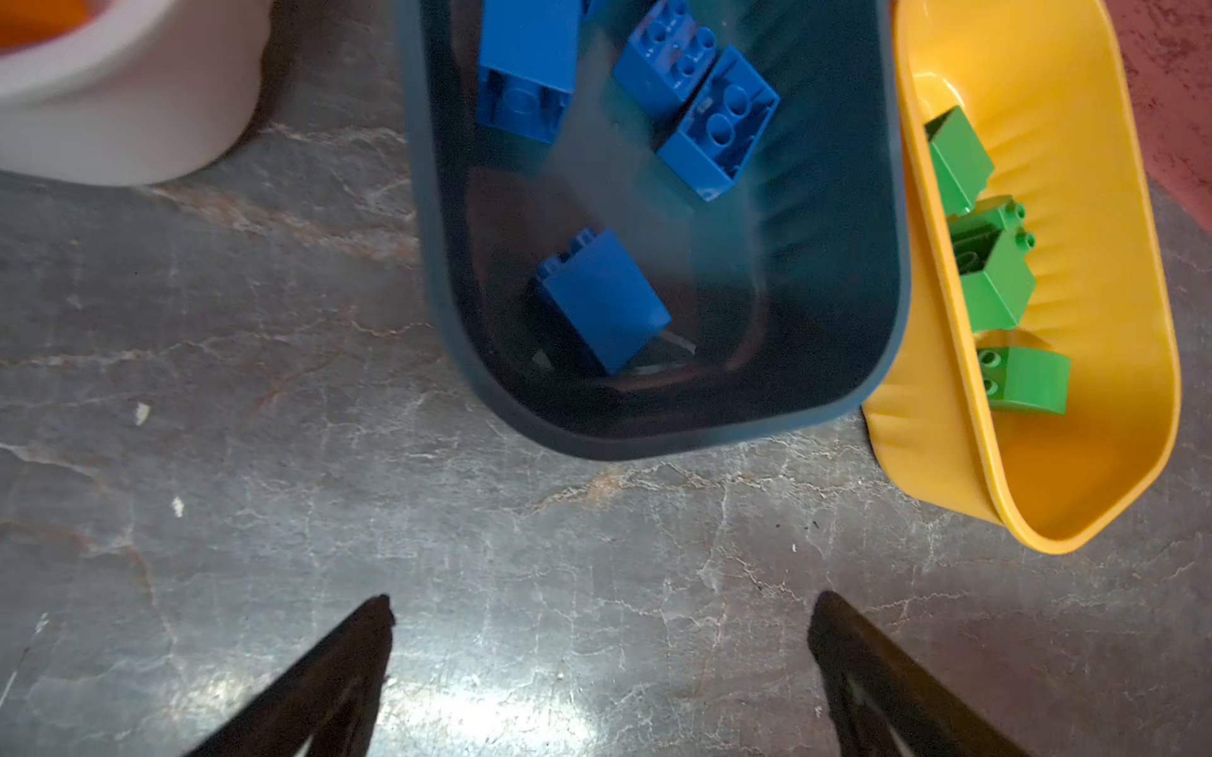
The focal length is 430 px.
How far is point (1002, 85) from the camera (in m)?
0.244
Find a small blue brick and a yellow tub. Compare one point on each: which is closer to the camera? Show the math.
Small blue brick: at (709, 148), depth ≈ 18.0 cm
Yellow tub: at (1020, 61), depth ≈ 23.3 cm
Depths: 18.0 < 23.3
Answer: small blue brick
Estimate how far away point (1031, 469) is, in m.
0.235
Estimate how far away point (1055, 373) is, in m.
0.245
